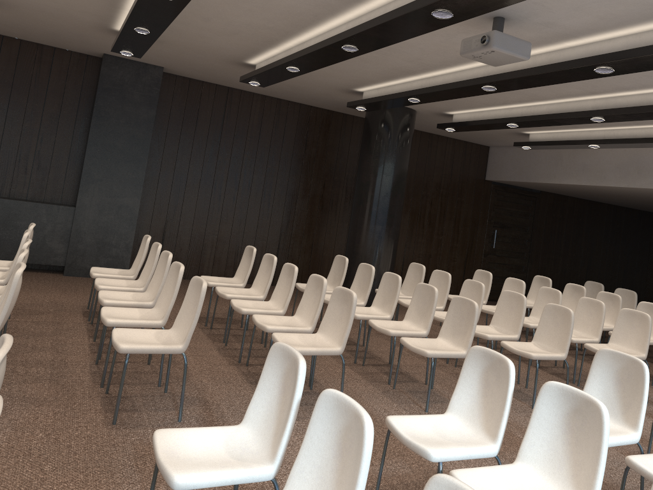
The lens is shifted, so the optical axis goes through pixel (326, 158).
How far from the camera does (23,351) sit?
4537 mm

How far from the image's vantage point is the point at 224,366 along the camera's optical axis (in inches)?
194

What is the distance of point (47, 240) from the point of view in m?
7.66

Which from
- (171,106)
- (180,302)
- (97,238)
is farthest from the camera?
(171,106)

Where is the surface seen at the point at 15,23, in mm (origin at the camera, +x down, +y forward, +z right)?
(-1669, 6928, -3854)

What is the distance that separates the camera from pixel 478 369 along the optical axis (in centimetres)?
318

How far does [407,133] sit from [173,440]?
261 inches

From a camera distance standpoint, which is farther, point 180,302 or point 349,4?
point 180,302

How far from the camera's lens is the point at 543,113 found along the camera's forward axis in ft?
22.8

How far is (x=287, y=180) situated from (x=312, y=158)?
60 cm

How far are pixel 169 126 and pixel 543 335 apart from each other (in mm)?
6014

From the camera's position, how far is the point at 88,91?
8205 mm

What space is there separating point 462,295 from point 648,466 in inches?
151

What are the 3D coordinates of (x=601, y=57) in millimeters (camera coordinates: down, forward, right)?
(-769, 4261, 2093)

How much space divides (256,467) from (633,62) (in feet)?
12.2

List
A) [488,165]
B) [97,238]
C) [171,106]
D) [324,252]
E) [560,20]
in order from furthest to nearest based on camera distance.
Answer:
[488,165] > [324,252] > [171,106] > [97,238] > [560,20]

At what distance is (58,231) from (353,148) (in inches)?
196

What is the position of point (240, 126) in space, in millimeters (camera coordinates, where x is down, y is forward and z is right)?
(-538, 9211, -1424)

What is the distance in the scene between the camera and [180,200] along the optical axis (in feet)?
28.8

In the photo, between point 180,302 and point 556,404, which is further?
point 180,302

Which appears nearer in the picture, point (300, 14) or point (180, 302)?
point (300, 14)

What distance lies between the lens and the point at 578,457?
2.50m

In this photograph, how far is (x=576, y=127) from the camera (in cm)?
815
